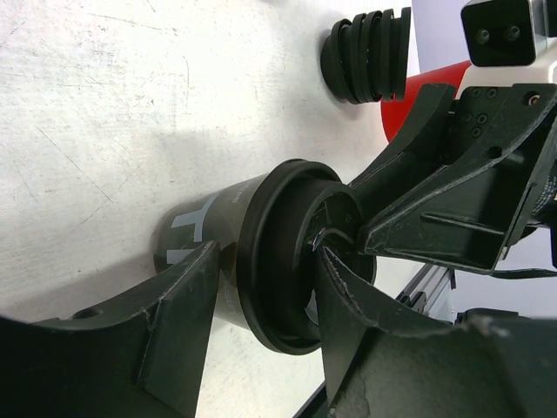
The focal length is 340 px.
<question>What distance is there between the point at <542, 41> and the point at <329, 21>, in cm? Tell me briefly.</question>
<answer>About 24.4 cm apart.</answer>
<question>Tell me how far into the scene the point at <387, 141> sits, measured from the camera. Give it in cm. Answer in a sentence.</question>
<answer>It's 50.0 cm away.</answer>
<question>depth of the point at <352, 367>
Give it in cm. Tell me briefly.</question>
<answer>Roughly 7.1 cm.</answer>
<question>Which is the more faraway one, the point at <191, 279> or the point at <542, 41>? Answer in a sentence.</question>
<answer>The farther one is the point at <542, 41>.</answer>
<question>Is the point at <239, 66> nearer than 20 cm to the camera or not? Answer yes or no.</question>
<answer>no</answer>
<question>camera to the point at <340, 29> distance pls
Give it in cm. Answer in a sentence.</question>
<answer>The point at <340, 29> sits about 35.1 cm away.</answer>
